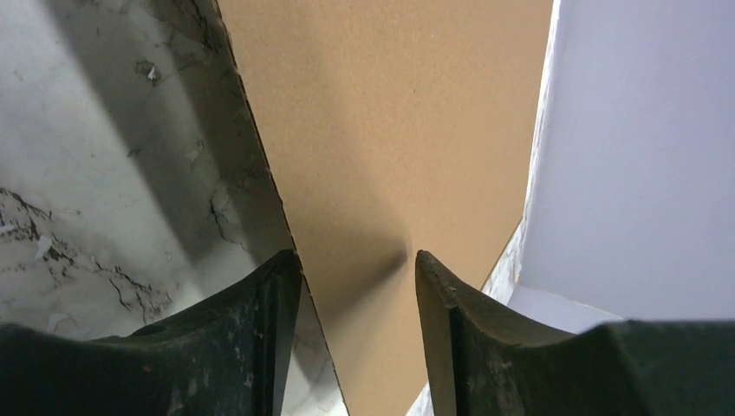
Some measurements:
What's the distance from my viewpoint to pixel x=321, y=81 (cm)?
Around 9.4cm.
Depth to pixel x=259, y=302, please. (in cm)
Close to 9.5cm.
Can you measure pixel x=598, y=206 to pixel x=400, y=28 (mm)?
Straight line: 684mm.
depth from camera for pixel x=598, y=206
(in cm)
Around 66.9cm.
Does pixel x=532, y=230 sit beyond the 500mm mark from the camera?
yes
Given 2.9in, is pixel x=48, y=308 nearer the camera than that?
no
